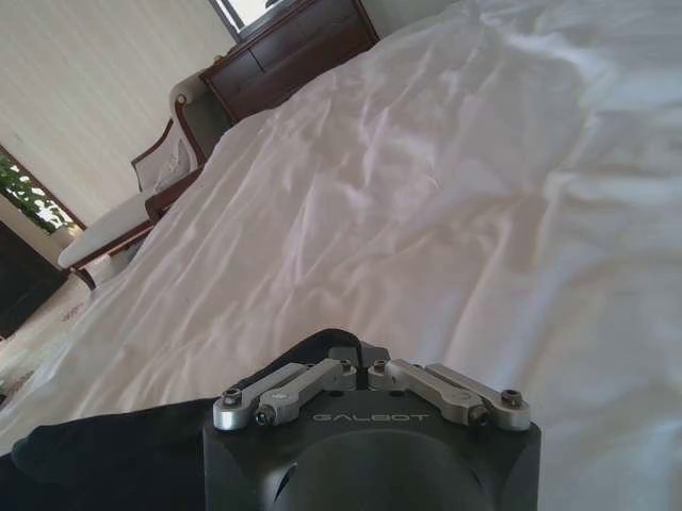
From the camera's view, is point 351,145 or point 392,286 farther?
point 351,145

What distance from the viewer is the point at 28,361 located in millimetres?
2971

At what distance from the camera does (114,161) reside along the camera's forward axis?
11.823 ft

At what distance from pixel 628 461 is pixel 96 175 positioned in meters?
4.251

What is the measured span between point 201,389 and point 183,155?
279.7 centimetres

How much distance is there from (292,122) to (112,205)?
3.441 meters

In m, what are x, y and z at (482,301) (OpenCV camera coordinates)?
(0.100, 0.029, 0.285)

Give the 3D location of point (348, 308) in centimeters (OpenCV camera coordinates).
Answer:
(1.1, 4.2, 35.6)

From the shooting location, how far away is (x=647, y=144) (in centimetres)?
31.5

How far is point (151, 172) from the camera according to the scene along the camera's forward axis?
3.499 meters

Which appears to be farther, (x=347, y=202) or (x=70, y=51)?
(x=70, y=51)

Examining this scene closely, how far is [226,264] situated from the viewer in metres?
0.565

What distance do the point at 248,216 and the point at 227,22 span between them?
9.374 feet

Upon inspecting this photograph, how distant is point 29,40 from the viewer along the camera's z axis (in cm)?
310.4

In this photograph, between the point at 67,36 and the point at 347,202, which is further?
the point at 67,36

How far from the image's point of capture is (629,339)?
21.4 centimetres

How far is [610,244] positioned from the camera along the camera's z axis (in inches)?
10.46

